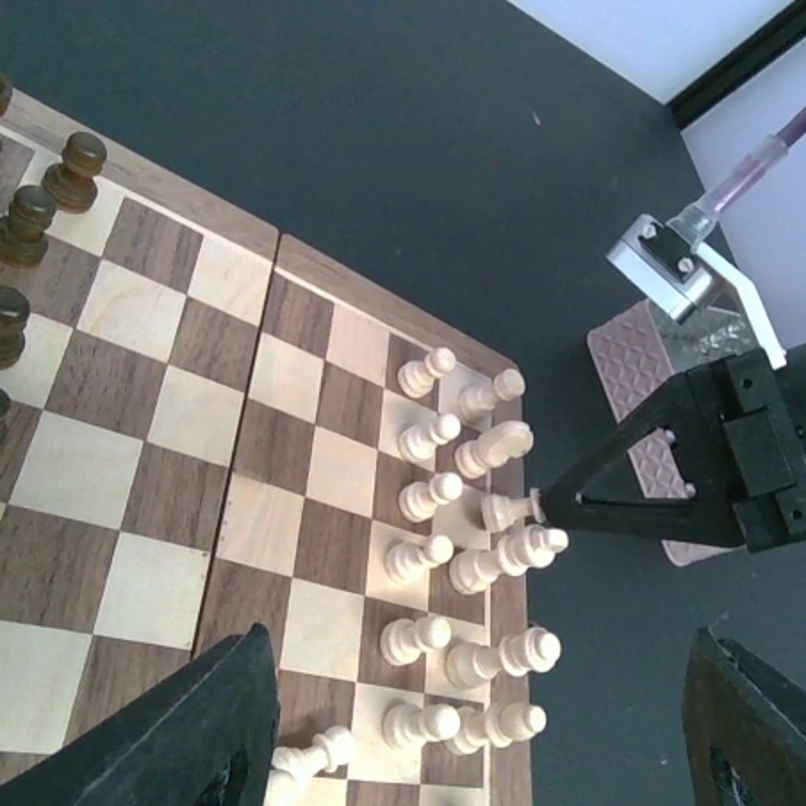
Does the end effector need a leftward or rightward shift to align with the board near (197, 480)? Reply in plain English.
For alignment with the board, the direction of travel is left.
How far must you still advance to be level with the board, in cm? Reply in plain English.
In the pointing direction, the distance still to close between the jaws and the board is 12.6cm.
